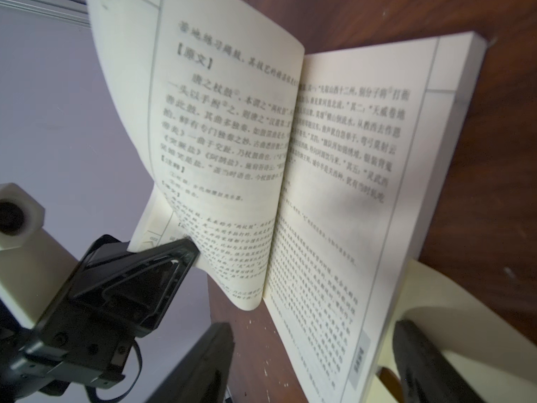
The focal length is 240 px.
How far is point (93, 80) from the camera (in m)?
0.524
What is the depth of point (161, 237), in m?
0.186
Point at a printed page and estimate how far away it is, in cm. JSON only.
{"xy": [383, 99], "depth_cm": 9.2}
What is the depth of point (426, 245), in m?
0.087
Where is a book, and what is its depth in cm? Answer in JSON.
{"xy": [296, 151], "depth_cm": 14.8}
